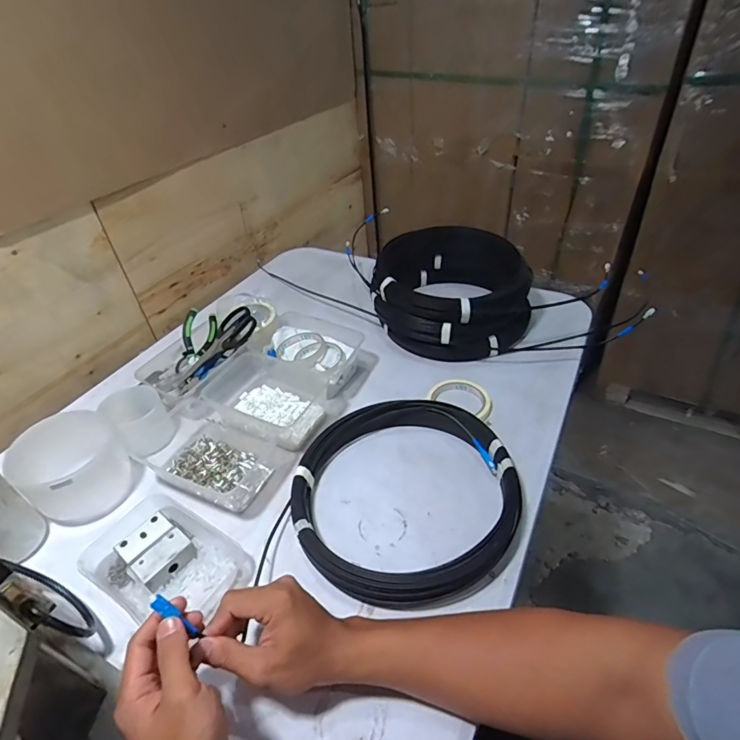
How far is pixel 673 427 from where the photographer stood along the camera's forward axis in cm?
150.4

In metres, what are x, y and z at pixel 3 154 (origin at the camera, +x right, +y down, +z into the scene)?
(-0.563, -0.330, 0.678)

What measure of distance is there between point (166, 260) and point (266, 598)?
0.84 meters

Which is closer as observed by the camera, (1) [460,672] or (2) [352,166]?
(1) [460,672]

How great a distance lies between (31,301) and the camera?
778 millimetres

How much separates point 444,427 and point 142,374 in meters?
0.49

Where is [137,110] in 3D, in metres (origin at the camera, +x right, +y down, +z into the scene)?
(-0.454, -0.506, 0.863)

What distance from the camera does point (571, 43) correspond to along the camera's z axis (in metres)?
1.07

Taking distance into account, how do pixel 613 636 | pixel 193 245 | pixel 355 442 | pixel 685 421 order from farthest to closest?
pixel 685 421
pixel 193 245
pixel 355 442
pixel 613 636

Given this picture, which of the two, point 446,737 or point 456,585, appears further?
point 456,585

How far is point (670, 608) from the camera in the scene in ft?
3.60

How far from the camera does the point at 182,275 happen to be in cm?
104.4

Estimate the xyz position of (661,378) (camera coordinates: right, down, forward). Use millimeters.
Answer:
(955, 29, 1451)

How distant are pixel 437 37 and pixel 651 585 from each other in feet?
5.06

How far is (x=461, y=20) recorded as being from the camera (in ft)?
3.69

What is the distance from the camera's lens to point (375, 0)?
1.23m

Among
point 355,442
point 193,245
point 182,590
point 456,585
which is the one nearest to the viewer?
point 456,585

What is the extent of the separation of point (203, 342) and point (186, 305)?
0.36 meters

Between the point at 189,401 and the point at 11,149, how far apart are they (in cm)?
48.2

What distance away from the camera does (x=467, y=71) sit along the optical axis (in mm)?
1212

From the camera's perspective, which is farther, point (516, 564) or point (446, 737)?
point (516, 564)

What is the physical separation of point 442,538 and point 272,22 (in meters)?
1.62

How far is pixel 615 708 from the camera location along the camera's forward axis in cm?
33.0
